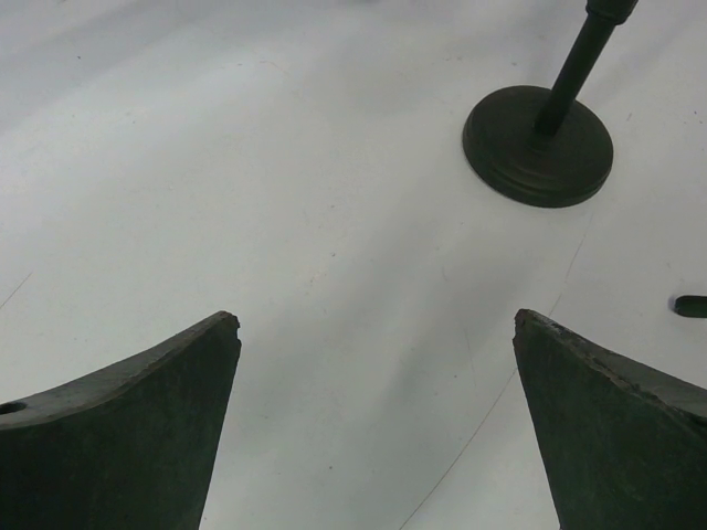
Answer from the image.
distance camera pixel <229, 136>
I'd say 36.0 cm.

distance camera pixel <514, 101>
I'd say 35.6 cm.

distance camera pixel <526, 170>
I'd say 32.5 cm.

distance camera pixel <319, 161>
I'd say 34.7 cm.

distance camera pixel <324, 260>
I'd say 30.5 cm.

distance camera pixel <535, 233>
I'd say 31.5 cm.

